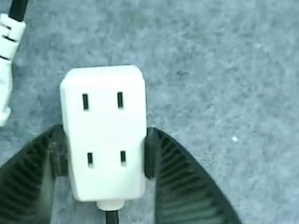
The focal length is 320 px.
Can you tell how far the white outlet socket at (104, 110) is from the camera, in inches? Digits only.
4.3
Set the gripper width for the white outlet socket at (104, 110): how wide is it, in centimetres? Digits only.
2.8
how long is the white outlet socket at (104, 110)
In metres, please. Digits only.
0.049
